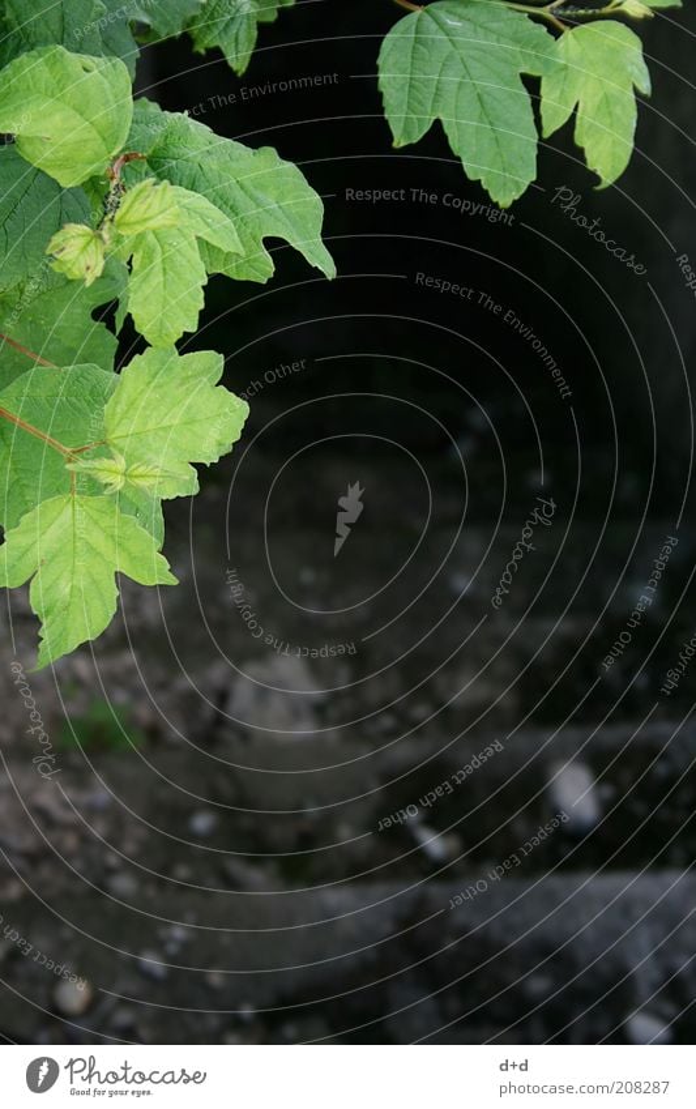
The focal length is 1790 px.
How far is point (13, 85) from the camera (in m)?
0.65
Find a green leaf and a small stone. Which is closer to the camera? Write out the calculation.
Green leaf: pixel (234, 190), depth ≈ 67.4 cm
Small stone: pixel (575, 796), depth ≈ 126.8 cm
Depths: 67.4 < 126.8
Answer: green leaf
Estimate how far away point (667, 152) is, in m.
1.36
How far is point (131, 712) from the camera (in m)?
1.32
